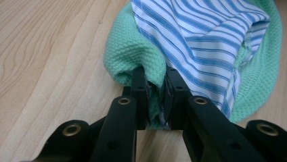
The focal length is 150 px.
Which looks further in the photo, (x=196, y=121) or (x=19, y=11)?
(x=19, y=11)

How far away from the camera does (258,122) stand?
61 mm

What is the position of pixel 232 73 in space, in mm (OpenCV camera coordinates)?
(64, -6, 105)

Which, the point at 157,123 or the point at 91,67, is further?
the point at 91,67

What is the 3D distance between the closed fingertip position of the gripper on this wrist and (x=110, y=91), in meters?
0.04

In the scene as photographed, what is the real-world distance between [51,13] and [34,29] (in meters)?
0.02

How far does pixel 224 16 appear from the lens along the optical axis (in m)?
0.14

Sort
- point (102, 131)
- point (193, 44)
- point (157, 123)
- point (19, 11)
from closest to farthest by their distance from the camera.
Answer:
1. point (102, 131)
2. point (157, 123)
3. point (193, 44)
4. point (19, 11)

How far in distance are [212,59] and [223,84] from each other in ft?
0.07

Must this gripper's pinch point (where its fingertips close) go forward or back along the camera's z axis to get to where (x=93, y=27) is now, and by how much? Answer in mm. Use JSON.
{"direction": "forward", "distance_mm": 26}

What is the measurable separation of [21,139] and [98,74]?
6.7cm

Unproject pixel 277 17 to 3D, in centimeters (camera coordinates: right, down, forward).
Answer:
(12.9, -6.2, 14.1)

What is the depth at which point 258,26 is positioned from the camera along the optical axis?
5.21 inches

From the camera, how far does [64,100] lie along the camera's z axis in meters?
0.11

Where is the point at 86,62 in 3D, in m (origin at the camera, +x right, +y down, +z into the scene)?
(-0.048, -0.016, 0.123)

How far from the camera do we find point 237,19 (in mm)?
124

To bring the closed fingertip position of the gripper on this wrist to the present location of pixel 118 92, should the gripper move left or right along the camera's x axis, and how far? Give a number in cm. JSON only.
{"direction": "left", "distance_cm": 2.9}

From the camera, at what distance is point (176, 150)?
100 mm

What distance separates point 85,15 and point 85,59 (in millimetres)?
50

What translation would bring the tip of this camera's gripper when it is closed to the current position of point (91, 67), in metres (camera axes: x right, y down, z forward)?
(-0.053, -0.013, 0.010)

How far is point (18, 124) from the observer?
0.335 feet

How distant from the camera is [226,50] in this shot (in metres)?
0.10

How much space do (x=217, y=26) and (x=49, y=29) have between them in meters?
0.15

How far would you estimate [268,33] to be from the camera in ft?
0.44

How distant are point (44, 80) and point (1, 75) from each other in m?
0.03

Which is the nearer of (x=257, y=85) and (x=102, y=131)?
(x=102, y=131)

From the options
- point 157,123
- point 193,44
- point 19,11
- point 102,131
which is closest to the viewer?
point 102,131
